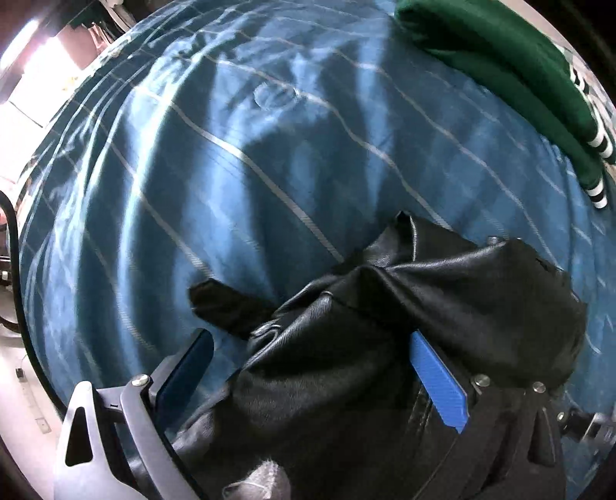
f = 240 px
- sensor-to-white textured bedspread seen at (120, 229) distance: Not in this picture.
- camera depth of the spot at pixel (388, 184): 136 mm.
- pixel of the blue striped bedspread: (230, 173)
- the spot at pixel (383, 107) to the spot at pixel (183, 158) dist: 152 mm.
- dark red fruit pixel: No dark red fruit visible.
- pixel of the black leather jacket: (385, 330)
